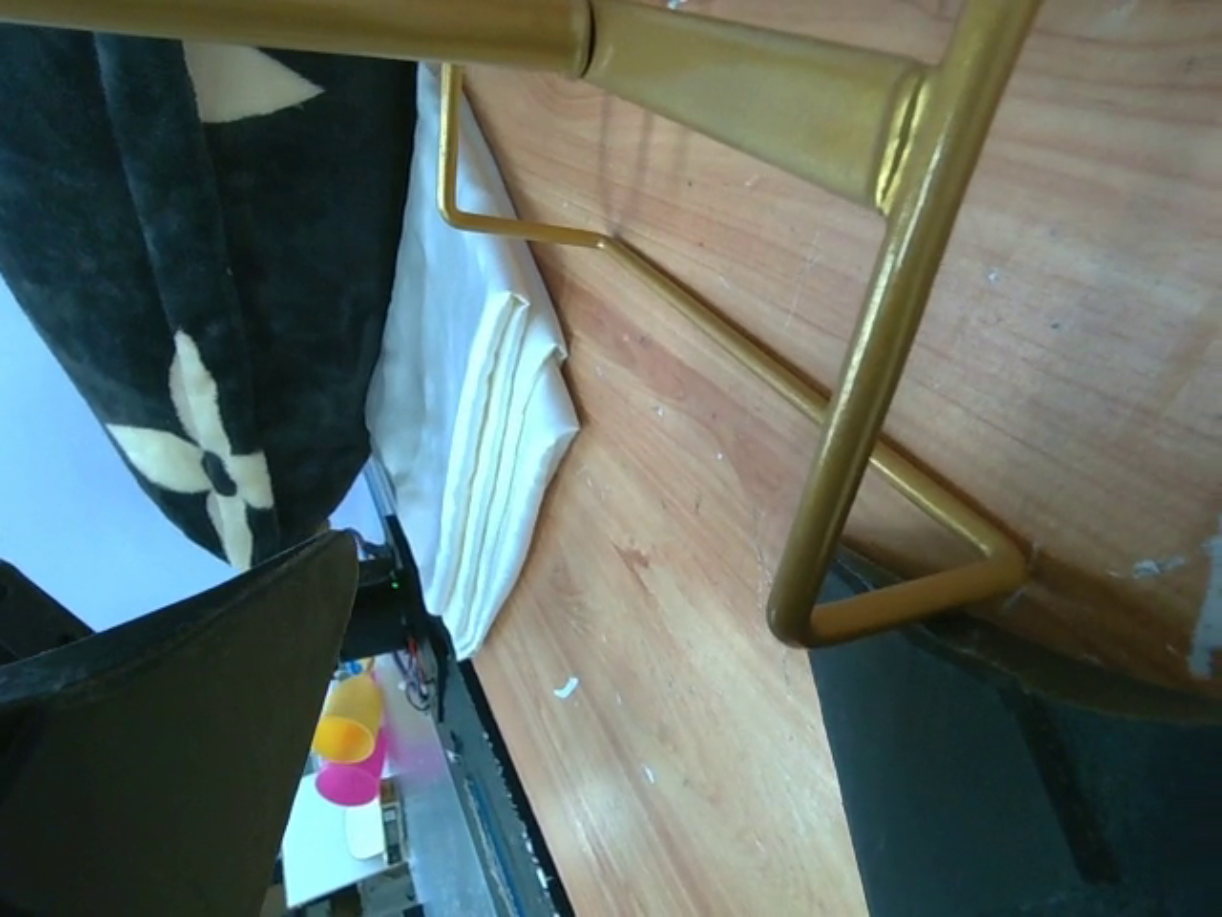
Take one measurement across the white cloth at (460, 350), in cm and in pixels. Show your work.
Real size ≈ 23.5 cm
Edge pixels: (418, 95), (502, 602)
Apparent size = √((502 - 418)² + (602 - 95)²) = 514 px
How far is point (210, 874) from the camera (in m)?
0.096
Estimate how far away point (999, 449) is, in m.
0.110
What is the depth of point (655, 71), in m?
0.093
